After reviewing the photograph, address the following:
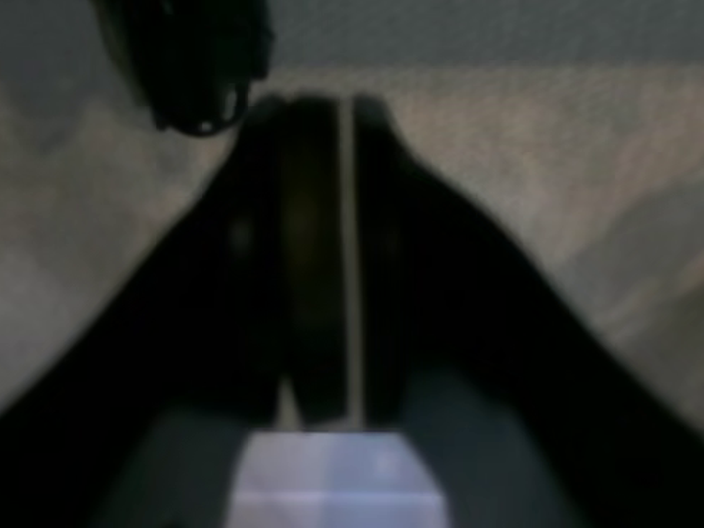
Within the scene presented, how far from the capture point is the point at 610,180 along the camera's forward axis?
64.9cm

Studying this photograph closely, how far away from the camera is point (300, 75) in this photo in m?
0.573

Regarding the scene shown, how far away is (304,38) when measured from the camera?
1.810ft

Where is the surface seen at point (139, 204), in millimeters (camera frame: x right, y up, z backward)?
(-182, 52, -668)

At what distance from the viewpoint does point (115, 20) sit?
535mm

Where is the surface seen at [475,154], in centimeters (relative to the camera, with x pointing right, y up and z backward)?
(9.9, 8.9, -62.9)

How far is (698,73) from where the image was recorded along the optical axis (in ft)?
1.905

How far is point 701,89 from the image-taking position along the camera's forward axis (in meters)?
0.589

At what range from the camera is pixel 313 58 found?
56.3 cm

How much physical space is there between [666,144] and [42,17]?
19.07 inches

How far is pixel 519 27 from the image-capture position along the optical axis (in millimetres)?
550

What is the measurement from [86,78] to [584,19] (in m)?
0.366

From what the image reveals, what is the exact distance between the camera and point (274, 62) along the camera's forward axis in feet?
1.855

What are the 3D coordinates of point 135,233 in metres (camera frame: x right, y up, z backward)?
(-0.191, 0.028, -0.689)
